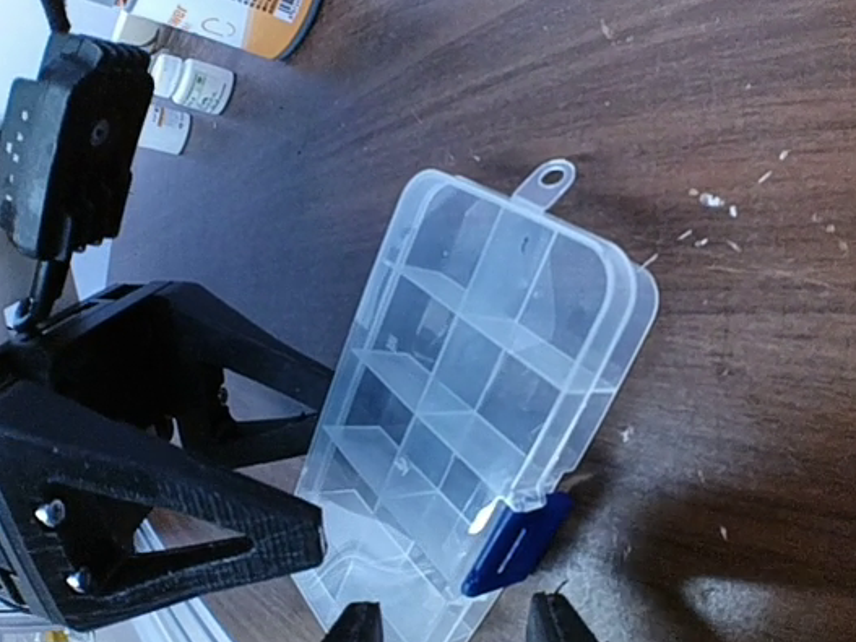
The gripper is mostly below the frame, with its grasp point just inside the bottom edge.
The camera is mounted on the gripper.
From the wrist camera, does the labelled bottle at x=198, y=86 show up left or right of the gripper?
(a) left
(b) right
=> a
From the wrist camera, does the blue latch show up left or right of the gripper?
(a) right
(b) left
=> a
Along the gripper's pointing direction, how far is the fingertip plane from the blue latch?
=> 0.7 inches
how far forward must the claw go to be level with the labelled bottle at x=198, y=86
(a) 14.7 inches
(b) 7.2 inches
(c) 10.3 inches
(d) 5.1 inches
=> c
Is moving up or moving down in the wrist cam view what aims the gripper at the labelled bottle at x=198, y=86?
(a) up
(b) down
=> a
